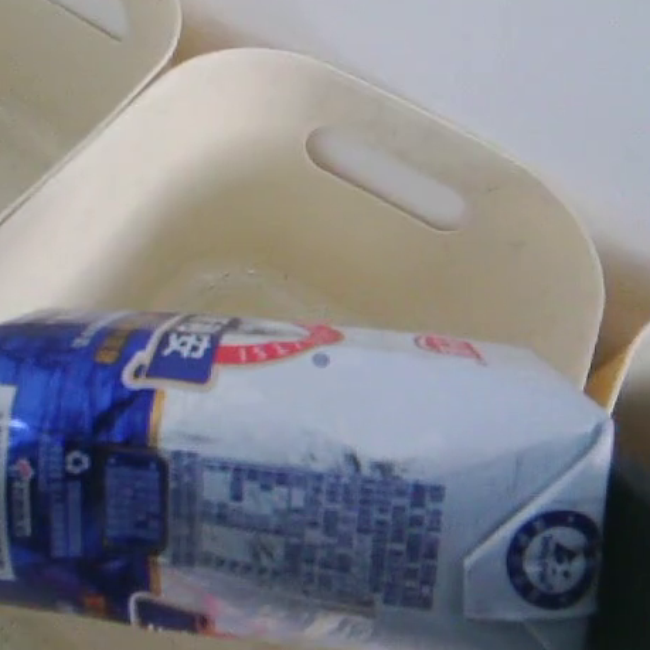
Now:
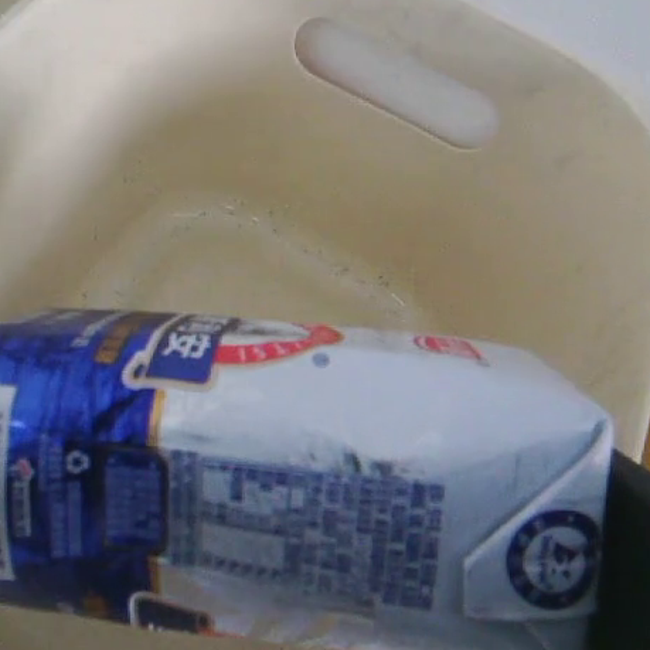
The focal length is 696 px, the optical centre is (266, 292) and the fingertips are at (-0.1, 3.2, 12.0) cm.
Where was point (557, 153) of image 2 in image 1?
[513, 238]
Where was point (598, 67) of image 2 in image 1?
[542, 173]
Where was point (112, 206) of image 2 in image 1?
[151, 270]
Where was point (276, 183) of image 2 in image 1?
[290, 252]
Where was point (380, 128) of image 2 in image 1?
[374, 211]
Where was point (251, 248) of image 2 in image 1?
[268, 306]
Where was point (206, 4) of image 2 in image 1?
[235, 115]
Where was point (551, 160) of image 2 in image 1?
[509, 243]
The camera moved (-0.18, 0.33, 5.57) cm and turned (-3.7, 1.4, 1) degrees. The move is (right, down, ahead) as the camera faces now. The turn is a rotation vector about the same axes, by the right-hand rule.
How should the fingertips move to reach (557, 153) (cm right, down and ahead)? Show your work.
Match in image 1: (513, 238)
Lens distortion: small
With the camera's turn undone = (513, 238) rotated by (3.7, -1.4, -1) degrees = (494, 189)
Disparity in x = 494 - 557 = -63 px
Pixels from centre = 494 - 266 = 228 px
Depth = (focal length · move right - pixels from centre · move ahead) / disparity = (696 · (-0.18) - 228 · 5.57) / (-63) = (-125.28 - 1269.96) / (-63) = -1395.24 / (-63) = 22.1 cm
Right of the camera = (x - centre x) · depth / focal length = (557 - 266) · 22.1 / 696 = 9.2 cm
Down from the camera = (y - centre y) · depth / focal length = (153 - 292) · 22.1 / 696 = -4.4 cm
From the fingertips = (right, down, depth) - fingertips = (9.2, -4.4, 22.1) - (-0.1, 3.2, 12.0) = (9.3, -7.6, 10.1) cm
Between the fingers? no
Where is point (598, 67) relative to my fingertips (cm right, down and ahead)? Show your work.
Match in image 1: (542, 173)
Lens distortion: small
With the camera's turn undone = (542, 173) rotated by (3.7, -1.4, -1) degrees = (524, 123)
Disparity in x = 524 - 598 = -74 px
Pixels from centre = 524 - 266 = 258 px
Depth = (focal length · move right - pixels from centre · move ahead) / disparity = (696 · (-0.18) - 258 · 5.57) / (-74) = (-125.28 - 1437.06) / (-74) = -1562.34 / (-74) = 21.1 cm
Right of the camera ≈ 9.9 cm
Down from the camera ≈ -6.7 cm
From the fingertips = (right, down, depth) - fingertips = (9.9, -6.7, 21.1) - (-0.1, 3.2, 12.0) = (10.0, -9.9, 9.1) cm
Between the fingers? no
